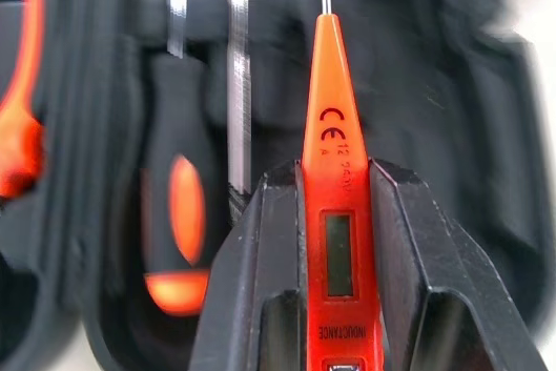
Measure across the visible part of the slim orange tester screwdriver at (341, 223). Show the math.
Physical size ≈ 7.9 cm
Edges: (338, 17), (344, 366)
Size in pixels = √((344 - 338)² + (366 - 17)²) = 349 px
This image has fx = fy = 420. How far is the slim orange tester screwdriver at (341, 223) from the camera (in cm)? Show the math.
Depth = focal length × physical size / size in pixels = 420 × 7.9 / 349 = 9.5 cm
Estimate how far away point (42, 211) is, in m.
0.12
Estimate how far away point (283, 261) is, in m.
0.06
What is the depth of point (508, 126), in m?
0.14
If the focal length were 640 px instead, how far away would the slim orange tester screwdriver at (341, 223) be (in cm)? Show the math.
Depth = focal length × physical size / size in pixels = 640 × 7.9 / 349 = 14.5 cm
